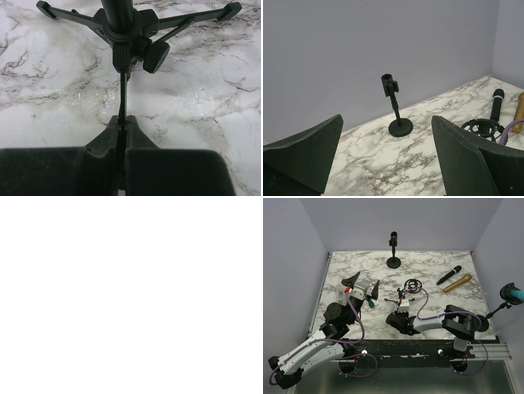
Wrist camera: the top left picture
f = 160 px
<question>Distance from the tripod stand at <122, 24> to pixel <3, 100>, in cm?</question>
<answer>about 15.2 cm</answer>
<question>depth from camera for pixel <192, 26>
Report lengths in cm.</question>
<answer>about 16.1 cm</answer>
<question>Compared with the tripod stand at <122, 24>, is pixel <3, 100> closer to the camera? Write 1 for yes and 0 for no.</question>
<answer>0</answer>
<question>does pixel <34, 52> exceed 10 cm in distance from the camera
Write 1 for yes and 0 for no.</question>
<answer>1</answer>
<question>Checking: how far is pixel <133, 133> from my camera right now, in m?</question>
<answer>about 0.098 m</answer>
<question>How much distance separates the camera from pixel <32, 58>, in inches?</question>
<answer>about 6.6 in</answer>
